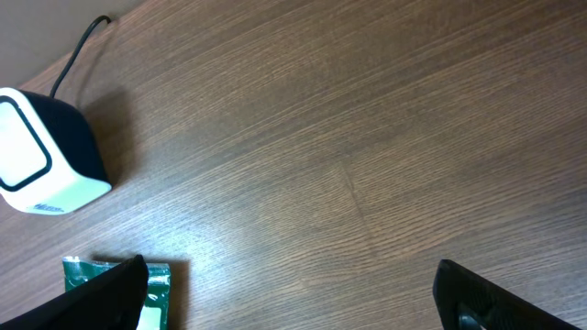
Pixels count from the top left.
Estimate how far from the lens the point at (43, 205) is.
Options: 6.1 inches | 12.7 inches
-> 12.7 inches
Checking: how far is the point at (405, 61) from the point at (349, 15)?
Options: 2.9 inches | 5.2 inches
-> 2.9 inches
What's the distance from my viewpoint to the point at (466, 103)?
Options: 6.1 inches | 17.4 inches | 29.5 inches | 10.3 inches
-> 10.3 inches
depth from camera for the point at (173, 119)
Options: 7.6 inches | 4.3 inches | 13.4 inches
-> 13.4 inches
Camera-to-point at (349, 15) range?
Options: 17.9 inches | 7.7 inches | 11.7 inches
-> 11.7 inches
Estimate the true distance between the point at (173, 119) and the point at (459, 148).
Options: 17.6 inches | 26.7 inches | 7.7 inches | 11.6 inches
-> 11.6 inches
How far does the point at (270, 18) lie from the point of view of this shot?
Options: 12.6 inches | 26.3 inches | 2.9 inches | 6.1 inches
-> 12.6 inches
Depth to the point at (459, 148), please.
Options: 10.2 inches | 61.1 inches | 33.6 inches | 18.5 inches
-> 10.2 inches
